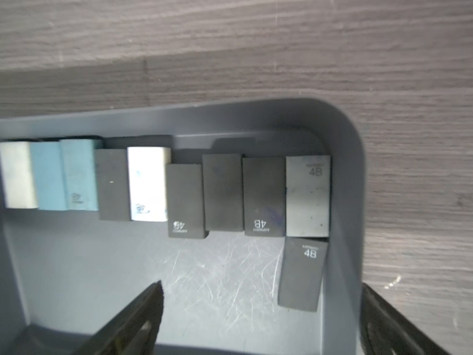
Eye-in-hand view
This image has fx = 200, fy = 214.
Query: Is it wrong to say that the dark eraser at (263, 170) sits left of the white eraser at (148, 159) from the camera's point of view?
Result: yes
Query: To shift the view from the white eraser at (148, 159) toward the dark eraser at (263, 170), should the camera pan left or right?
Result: right
